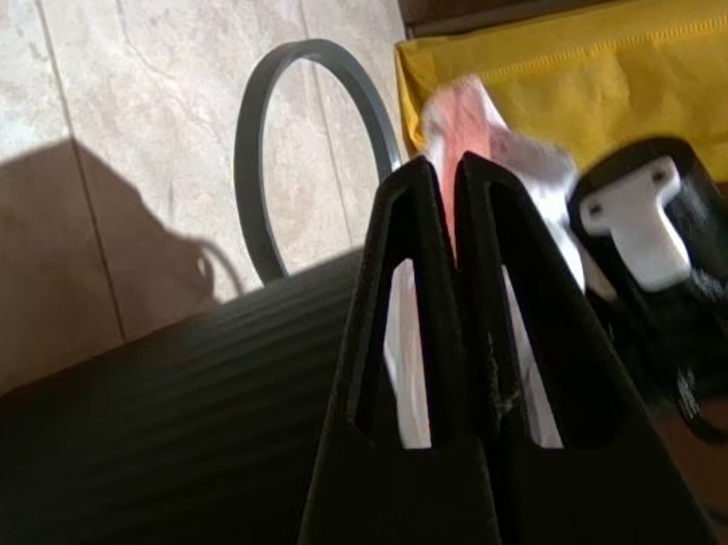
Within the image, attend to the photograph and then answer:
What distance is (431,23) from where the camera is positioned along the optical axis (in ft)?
2.902

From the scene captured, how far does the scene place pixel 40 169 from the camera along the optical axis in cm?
46.9

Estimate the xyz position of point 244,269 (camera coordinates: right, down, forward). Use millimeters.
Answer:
(-86, -3, 623)

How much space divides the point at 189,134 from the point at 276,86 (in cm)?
11.8

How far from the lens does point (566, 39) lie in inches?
31.85

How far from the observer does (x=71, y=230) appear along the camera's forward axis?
487 mm

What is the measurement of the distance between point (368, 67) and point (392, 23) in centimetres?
8.0

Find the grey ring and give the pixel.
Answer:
[299, 146]

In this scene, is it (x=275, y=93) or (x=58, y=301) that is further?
(x=275, y=93)

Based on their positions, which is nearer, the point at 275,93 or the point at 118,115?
the point at 118,115

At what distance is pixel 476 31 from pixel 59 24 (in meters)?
0.481

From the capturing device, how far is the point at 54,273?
476mm

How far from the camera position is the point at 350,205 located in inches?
30.19

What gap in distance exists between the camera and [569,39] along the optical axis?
808 millimetres

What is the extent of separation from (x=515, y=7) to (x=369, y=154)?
0.214 m

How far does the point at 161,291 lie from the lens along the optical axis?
0.548 meters

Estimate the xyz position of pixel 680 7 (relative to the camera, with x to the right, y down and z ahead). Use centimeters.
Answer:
(28.0, -23.7, 75.8)
